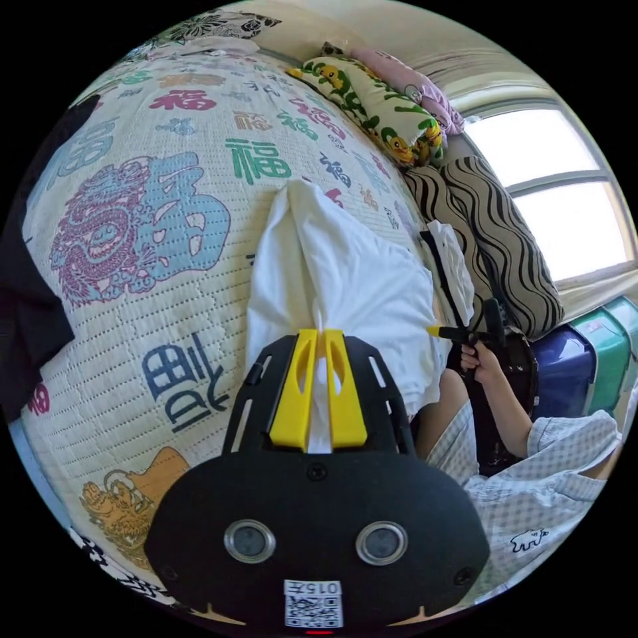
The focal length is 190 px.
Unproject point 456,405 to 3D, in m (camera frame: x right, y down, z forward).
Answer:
(0.356, 0.210, 0.388)

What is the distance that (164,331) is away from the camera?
4.29 inches

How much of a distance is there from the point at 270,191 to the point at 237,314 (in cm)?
15.4

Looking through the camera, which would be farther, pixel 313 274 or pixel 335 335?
pixel 313 274

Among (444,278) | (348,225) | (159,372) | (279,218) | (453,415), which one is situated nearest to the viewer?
(159,372)

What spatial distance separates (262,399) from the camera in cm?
7.4

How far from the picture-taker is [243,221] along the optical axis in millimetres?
159

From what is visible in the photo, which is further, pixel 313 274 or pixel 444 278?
pixel 444 278

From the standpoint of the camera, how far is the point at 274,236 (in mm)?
173

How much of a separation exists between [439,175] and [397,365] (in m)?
1.04

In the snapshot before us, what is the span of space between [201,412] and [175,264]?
0.386ft

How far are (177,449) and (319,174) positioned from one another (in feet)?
1.28

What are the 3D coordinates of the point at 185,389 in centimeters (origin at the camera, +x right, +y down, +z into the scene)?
(-10.2, 4.8, 11.2)

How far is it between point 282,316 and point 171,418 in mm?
129

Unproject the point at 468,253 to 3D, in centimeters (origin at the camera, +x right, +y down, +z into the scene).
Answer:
(69.8, -34.0, 68.3)

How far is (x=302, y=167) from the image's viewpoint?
225mm

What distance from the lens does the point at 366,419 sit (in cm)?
6.7

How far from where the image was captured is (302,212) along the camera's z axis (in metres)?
0.18

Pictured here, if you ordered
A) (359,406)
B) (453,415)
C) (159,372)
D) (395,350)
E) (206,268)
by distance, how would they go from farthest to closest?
(453,415), (395,350), (206,268), (159,372), (359,406)

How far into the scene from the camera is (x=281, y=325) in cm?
17.3

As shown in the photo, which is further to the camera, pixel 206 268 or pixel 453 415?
pixel 453 415

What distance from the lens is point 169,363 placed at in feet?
0.35
